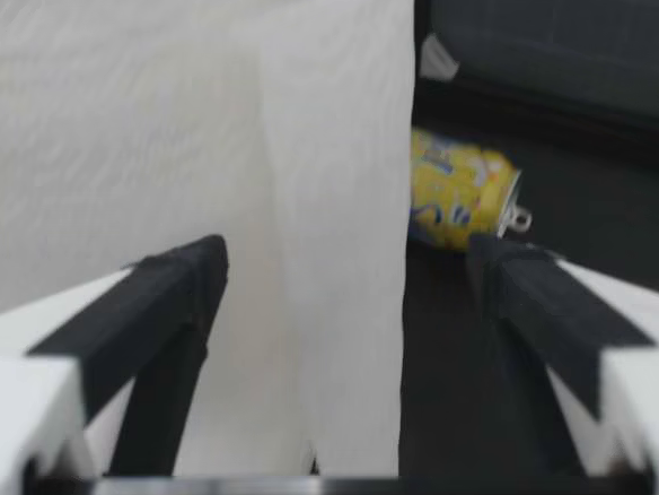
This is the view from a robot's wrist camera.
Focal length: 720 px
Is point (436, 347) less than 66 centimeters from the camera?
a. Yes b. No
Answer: a. Yes
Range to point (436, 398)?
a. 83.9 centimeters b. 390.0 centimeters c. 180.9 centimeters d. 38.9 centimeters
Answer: d. 38.9 centimeters
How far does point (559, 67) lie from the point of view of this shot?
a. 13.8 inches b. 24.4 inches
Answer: b. 24.4 inches
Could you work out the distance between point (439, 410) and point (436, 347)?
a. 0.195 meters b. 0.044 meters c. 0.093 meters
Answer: b. 0.044 meters
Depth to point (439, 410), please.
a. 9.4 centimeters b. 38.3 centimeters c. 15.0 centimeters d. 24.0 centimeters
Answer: b. 38.3 centimeters
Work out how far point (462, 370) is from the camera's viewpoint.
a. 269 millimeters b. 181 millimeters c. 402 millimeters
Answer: c. 402 millimeters
